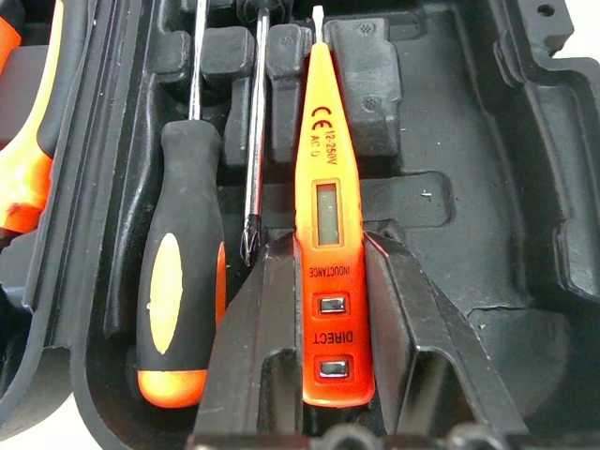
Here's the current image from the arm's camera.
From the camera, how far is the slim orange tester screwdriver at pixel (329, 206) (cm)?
about 9.5cm
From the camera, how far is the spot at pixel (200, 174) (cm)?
about 10.7cm
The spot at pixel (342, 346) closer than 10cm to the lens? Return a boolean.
true
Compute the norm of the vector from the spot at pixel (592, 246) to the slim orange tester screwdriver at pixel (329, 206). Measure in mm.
about 66mm
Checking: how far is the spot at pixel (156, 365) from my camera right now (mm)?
about 91mm
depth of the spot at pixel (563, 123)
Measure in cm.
about 10.3cm
